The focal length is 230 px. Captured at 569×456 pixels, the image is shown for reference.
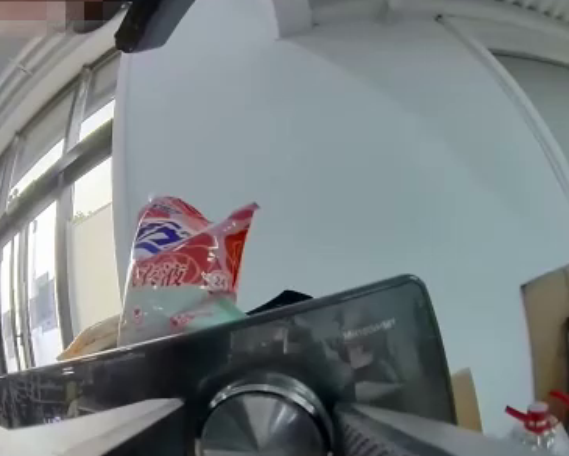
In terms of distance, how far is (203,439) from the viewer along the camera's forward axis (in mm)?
70

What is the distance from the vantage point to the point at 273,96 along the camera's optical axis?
3.794 ft

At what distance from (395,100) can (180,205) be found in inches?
44.36

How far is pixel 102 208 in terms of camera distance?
153.6 centimetres

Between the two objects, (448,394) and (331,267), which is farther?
(331,267)

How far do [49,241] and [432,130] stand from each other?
281.0 cm

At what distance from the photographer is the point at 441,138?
0.980 m

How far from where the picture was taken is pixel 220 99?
3.956ft

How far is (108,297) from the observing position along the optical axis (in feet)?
4.199

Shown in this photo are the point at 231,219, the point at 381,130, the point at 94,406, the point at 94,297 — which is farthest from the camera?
the point at 94,297

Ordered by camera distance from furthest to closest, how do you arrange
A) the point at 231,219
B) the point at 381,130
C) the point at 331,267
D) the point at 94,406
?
the point at 381,130 → the point at 331,267 → the point at 231,219 → the point at 94,406

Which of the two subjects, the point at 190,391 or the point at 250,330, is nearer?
the point at 190,391

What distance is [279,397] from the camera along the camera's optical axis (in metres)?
0.077

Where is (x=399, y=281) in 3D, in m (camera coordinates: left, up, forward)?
(-0.065, -0.028, 0.125)

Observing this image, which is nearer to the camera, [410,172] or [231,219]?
[231,219]

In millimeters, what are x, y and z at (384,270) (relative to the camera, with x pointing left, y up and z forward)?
(-362, -143, 824)

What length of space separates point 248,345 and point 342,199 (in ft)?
2.880

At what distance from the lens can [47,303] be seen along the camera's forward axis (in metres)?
1.356

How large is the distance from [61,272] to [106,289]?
0.551 metres

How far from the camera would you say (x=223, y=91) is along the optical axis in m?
1.223

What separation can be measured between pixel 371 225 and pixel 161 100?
1354 mm

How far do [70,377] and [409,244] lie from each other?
96.1 centimetres

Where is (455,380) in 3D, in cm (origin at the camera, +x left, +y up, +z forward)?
(-62.7, -48.9, 63.1)
